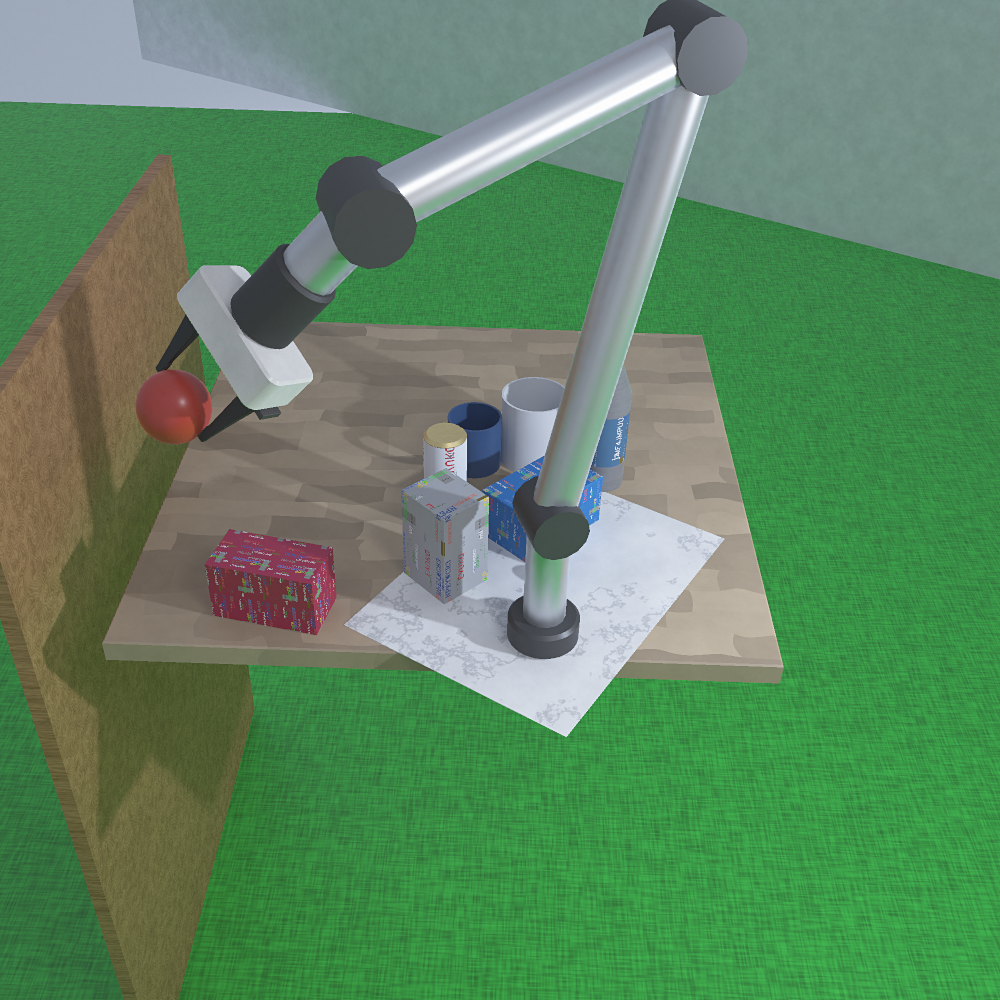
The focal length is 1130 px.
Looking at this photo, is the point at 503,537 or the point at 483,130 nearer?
the point at 483,130

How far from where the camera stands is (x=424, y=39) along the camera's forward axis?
510.8 centimetres

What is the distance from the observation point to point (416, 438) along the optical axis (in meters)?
1.598

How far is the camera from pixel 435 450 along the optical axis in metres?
1.355

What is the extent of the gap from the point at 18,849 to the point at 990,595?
2.265m

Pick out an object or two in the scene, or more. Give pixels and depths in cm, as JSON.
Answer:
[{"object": "mug", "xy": [525, 425], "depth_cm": 148.6}]

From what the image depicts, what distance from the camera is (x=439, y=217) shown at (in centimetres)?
456.4

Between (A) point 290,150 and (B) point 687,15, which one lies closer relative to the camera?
(B) point 687,15

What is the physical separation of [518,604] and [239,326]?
1.682 ft

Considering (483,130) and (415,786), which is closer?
(483,130)

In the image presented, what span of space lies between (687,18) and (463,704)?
1792 millimetres

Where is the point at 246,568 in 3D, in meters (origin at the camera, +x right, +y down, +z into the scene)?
(-0.279, 0.075, 1.246)

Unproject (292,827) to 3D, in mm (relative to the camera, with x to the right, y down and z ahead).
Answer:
(-403, 637, 2201)

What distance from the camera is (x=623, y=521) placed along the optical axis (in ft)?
4.779

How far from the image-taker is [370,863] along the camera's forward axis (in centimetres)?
214.1

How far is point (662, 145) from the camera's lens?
3.110ft

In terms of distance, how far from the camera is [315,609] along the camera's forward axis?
1256 millimetres

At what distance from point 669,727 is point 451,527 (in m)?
1.324
